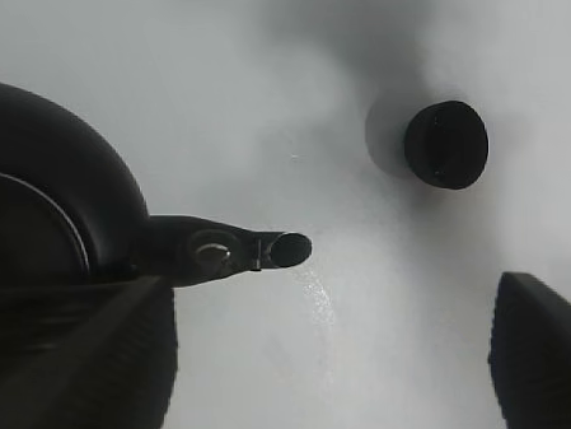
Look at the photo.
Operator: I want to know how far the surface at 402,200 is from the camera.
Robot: Estimated at 37.3 centimeters.
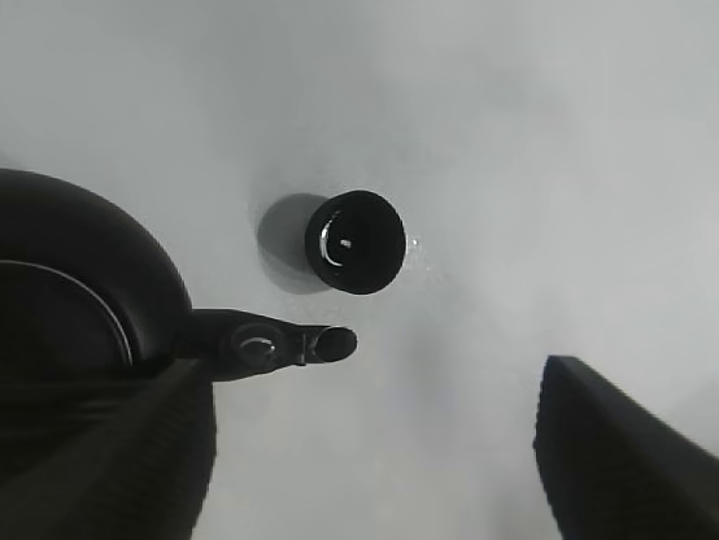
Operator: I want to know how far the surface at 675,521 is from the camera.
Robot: Estimated at 7.4 centimeters.
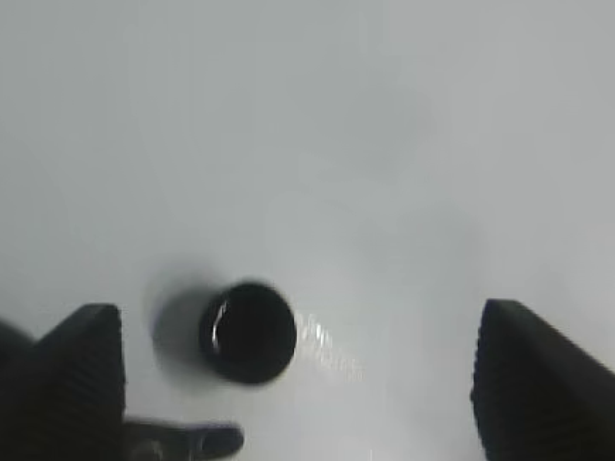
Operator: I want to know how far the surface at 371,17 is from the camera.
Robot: Estimated at 44.7 centimeters.
